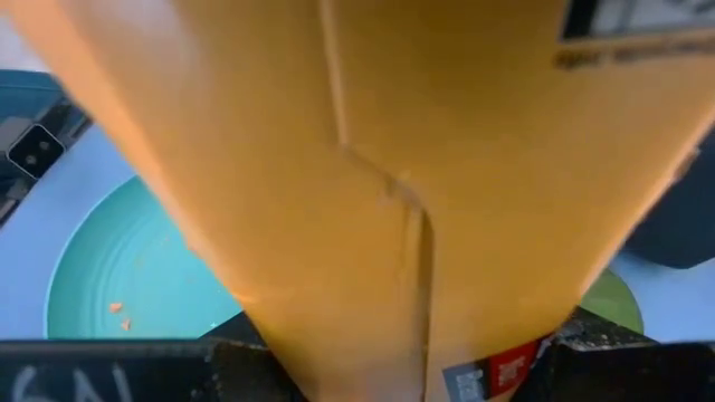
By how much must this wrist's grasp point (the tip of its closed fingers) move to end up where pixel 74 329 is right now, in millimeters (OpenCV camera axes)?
(-229, 78, 166)

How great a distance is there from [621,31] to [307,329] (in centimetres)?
6.0

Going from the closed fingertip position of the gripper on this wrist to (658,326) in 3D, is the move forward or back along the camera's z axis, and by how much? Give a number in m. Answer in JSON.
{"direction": "forward", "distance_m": 0.236}

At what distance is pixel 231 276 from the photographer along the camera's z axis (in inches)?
2.26

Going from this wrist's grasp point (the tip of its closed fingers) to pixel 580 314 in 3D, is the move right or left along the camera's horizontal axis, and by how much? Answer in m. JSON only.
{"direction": "right", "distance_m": 0.030}

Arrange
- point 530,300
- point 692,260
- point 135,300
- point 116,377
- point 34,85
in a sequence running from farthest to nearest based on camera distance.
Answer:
point 34,85
point 692,260
point 135,300
point 530,300
point 116,377

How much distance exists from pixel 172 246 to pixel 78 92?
1.052ft

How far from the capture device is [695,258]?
0.340 metres

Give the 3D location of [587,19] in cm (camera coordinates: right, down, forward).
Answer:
(2.6, -2.1, 4.1)

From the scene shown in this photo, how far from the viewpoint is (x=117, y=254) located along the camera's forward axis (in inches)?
12.41

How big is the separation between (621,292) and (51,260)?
1.497ft

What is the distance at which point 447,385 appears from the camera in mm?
68

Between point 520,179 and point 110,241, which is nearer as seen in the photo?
point 520,179

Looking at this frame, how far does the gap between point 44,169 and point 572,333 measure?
458mm

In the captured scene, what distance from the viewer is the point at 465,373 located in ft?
0.219

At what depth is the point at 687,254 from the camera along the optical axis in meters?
0.340

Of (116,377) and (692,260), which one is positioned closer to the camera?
(116,377)

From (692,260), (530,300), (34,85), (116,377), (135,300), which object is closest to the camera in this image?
(116,377)

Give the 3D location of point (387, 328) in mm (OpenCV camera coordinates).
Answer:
(5, 21, 61)

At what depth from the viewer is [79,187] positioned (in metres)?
0.356

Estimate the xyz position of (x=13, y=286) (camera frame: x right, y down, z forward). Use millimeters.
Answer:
(-294, 71, 306)

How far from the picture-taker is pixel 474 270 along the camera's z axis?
2.20 inches

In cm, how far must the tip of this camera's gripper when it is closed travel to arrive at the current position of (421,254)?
5.7

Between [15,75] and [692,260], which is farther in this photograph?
[15,75]

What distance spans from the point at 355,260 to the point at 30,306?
0.376 metres

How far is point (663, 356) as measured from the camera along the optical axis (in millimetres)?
40

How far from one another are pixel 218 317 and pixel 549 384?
294 millimetres
